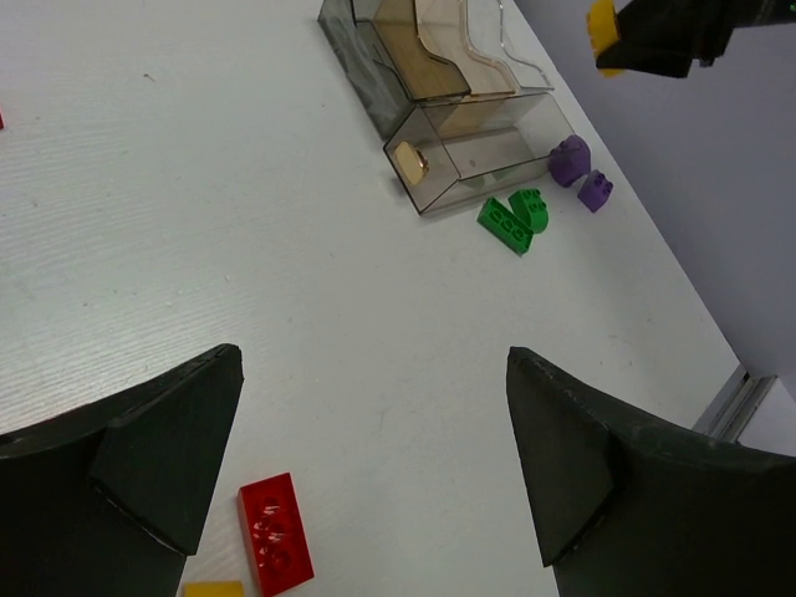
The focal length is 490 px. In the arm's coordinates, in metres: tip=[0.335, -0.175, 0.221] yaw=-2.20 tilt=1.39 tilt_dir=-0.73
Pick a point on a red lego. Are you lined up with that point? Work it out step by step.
Red lego: pixel (280, 562)
Going straight down, the gripper lands at: (221, 460)
Offset right in the picture ≈ 0.041 m
Offset up in the picture ≈ -0.058 m
Picture right, in the arm's axes = (cos(yaw), sin(yaw)) = (cos(-2.20), sin(-2.20)) = (-0.589, -0.808)
Picture up, in the arm's axes = (-sin(yaw), cos(yaw)) = (0.808, -0.589)
Move = offset right × picture right + offset up × picture up = 0.041 × (-0.589, -0.808) + (-0.058) × (0.808, -0.589) = (-0.071, 0.001) m
Target = tip + move = (0.335, -0.175) + (-0.071, 0.001) = (0.264, -0.174) m
Length of the move = √((-0.071)² + 0.001²) = 0.071 m
Lined up (within 0.02 m)? 0.071 ≥ 0.02, so no
